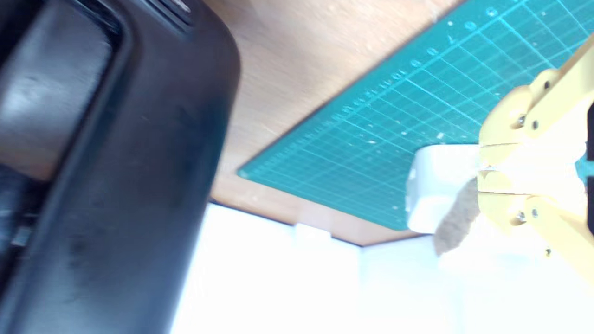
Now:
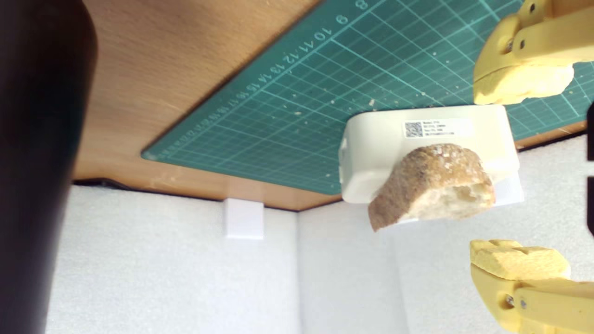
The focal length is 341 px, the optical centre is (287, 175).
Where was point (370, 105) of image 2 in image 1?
[438, 139]
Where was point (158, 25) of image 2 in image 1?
[275, 67]
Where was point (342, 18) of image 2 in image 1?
[415, 62]
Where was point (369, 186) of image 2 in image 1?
[435, 215]
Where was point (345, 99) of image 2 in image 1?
[416, 132]
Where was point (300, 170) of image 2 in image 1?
[369, 199]
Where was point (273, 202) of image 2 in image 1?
[339, 233]
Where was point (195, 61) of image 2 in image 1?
[296, 94]
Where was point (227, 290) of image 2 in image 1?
[290, 309]
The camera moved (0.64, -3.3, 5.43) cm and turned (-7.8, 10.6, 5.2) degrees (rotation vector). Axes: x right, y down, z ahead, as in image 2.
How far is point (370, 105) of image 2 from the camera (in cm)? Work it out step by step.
In image 1: (438, 139)
Lens distortion: small
With the camera's turn undone = (438, 139) rotated by (7.8, -10.6, -5.2) degrees = (365, 84)
Parallax in y = 84 - 105 = -21 px
Pixels from centre = 84 - 175 = -91 px
Depth = (focal length · move down - pixels from centre · move ahead) / parallax = (341 · (-3.3) - (-91) · 5.43) / (-21) = (-1125.3 - (-494.13)) / (-21) = -631.17 / (-21) = 30.1 cm
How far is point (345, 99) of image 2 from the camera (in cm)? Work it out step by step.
In image 1: (416, 132)
Lens distortion: small
With the camera's turn undone = (416, 132) rotated by (7.8, -10.6, -5.2) degrees = (344, 78)
Parallax in y = 78 - 99 = -21 px
Pixels from centre = 78 - 175 = -97 px
Depth = (focal length · move down - pixels from centre · move ahead) / parallax = (341 · (-3.3) - (-97) · 5.43) / (-21) = (-1125.3 - (-526.71)) / (-21) = -598.59 / (-21) = 28.5 cm
